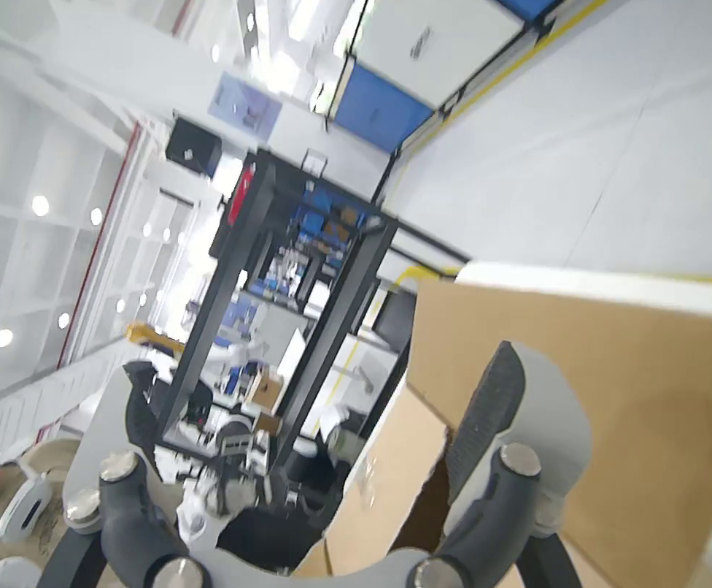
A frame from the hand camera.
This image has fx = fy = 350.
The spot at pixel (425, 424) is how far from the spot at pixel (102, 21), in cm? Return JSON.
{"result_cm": 458.9}
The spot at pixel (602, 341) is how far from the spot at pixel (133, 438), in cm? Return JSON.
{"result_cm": 22.1}
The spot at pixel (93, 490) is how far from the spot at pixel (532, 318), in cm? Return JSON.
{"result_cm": 25.6}
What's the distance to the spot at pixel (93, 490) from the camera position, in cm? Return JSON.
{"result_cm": 7.1}
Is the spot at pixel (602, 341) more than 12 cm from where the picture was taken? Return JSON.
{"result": true}
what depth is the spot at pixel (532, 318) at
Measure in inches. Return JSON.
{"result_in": 9.8}
